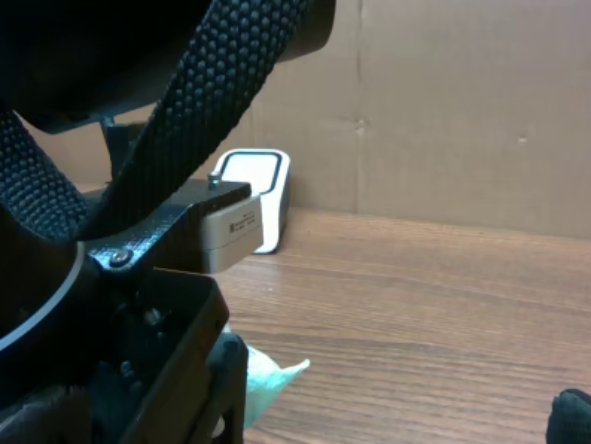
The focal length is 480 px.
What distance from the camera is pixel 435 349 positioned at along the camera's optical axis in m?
0.389

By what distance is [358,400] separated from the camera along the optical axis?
1.123 feet

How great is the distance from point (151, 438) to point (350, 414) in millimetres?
246

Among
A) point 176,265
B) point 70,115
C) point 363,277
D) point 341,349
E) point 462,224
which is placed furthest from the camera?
point 462,224

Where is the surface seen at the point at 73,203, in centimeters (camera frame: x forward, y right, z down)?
(9.6, -4.3, -0.4)

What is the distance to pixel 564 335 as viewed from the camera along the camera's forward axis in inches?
15.66

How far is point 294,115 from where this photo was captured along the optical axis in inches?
24.98

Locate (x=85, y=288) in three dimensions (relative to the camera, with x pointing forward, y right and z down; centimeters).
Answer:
(12.0, -5.1, 1.6)

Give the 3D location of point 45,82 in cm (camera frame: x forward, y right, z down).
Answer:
(8.6, -4.3, -2.4)

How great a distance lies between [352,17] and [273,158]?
0.617 feet

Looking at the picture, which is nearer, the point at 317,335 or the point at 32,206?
the point at 32,206

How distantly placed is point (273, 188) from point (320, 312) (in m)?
0.169

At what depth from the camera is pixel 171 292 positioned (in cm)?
13.4

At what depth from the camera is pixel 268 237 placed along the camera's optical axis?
54.0 cm

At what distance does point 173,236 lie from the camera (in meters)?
0.148

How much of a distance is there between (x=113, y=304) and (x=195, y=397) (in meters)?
0.033

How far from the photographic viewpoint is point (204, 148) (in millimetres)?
79

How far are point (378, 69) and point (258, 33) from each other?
0.539m

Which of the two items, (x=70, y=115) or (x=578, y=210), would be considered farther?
(x=578, y=210)

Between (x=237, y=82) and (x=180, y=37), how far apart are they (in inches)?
0.92

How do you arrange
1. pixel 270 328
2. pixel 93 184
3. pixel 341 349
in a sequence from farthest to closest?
pixel 93 184 → pixel 270 328 → pixel 341 349

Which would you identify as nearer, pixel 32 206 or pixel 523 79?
pixel 32 206

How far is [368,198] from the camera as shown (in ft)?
2.109
